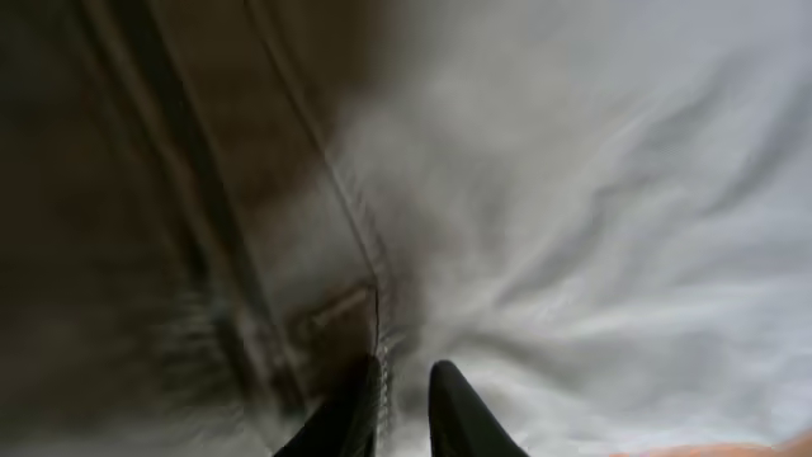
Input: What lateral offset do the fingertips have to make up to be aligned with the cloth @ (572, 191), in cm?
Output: 4 cm to the right
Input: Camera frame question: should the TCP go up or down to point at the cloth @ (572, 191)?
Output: Up
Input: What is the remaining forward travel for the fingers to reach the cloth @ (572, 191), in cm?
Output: 3 cm
